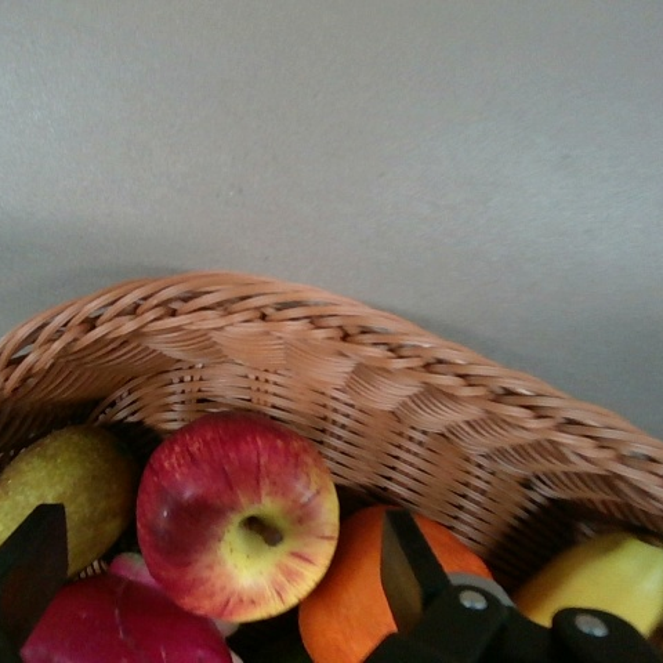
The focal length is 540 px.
If a divider were set up midway between the green fruit at pixel (80, 468) and the apple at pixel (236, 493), which compartment would the apple end up in, from the camera's view: right or left?
1. right
2. left
1
If the photo were rotated 90 degrees clockwise, would the apple appear above or below the green fruit at pixel (80, 468)?
1. below
2. above
1
